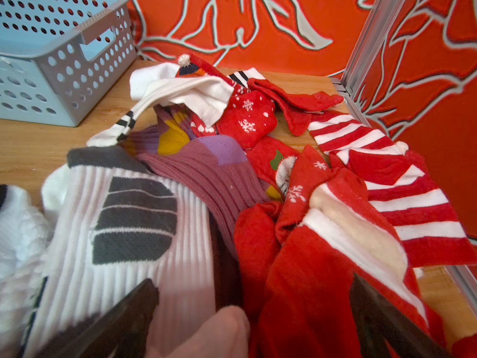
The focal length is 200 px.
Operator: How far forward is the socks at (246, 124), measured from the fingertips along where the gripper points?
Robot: approximately 16.7 centimeters
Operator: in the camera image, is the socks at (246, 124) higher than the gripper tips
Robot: yes
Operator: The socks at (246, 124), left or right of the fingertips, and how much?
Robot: left by 1.0 centimeters
